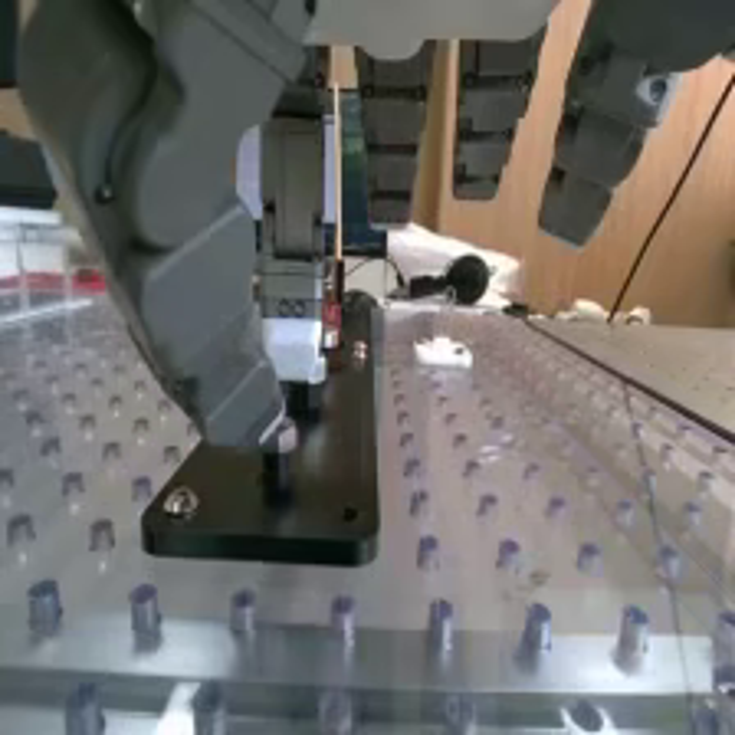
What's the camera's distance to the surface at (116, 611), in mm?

approx. 110 mm

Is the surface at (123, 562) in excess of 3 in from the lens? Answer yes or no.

yes

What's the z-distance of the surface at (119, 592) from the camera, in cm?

approx. 11.6 cm

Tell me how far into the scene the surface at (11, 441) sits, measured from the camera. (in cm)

approx. 18.7 cm

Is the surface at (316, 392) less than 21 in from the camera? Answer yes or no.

yes

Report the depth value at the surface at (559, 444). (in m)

approx. 0.213 m

